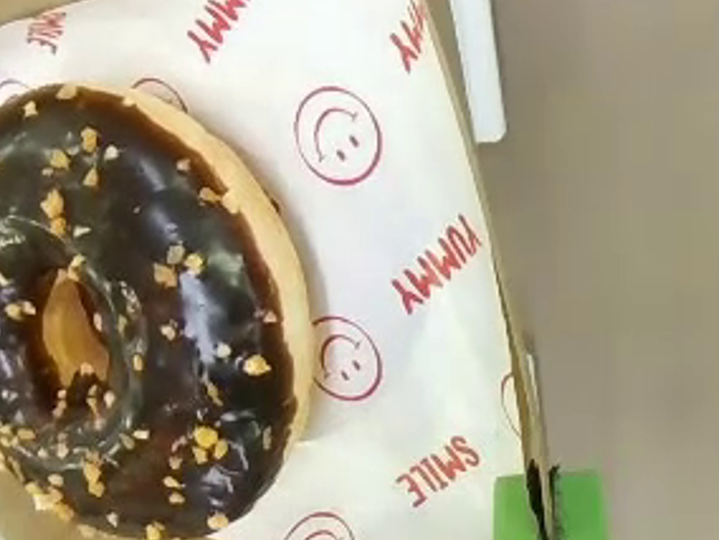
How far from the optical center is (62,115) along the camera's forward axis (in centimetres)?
15.3

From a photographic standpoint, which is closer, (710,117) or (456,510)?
(456,510)

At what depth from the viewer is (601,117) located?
375 mm

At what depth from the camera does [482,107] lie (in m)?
0.36

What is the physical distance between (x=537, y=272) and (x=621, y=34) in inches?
4.49

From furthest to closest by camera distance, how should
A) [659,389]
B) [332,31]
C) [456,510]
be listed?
[659,389]
[456,510]
[332,31]

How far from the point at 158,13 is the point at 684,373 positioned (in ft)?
1.09

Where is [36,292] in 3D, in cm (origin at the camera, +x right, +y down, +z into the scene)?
(-6.1, 0.4, 16.5)

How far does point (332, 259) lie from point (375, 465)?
4.1 cm

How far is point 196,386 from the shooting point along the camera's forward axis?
6.09 inches

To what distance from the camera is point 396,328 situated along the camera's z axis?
157mm

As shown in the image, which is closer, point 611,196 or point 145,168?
point 145,168

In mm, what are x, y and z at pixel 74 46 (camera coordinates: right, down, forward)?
(-54, -41, 164)

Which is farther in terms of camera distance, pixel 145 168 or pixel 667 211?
pixel 667 211

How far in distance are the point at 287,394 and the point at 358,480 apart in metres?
0.03

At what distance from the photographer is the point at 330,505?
17.7 cm

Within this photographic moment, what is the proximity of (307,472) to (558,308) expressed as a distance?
260 mm

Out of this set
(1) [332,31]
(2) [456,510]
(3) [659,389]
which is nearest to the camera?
(1) [332,31]

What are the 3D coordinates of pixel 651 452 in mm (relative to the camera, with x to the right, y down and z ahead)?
(144, 91, 433)

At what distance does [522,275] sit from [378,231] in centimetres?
27.0

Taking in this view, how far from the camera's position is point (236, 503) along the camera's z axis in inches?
6.53

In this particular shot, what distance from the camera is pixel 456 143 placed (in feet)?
0.47

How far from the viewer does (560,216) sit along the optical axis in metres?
0.40
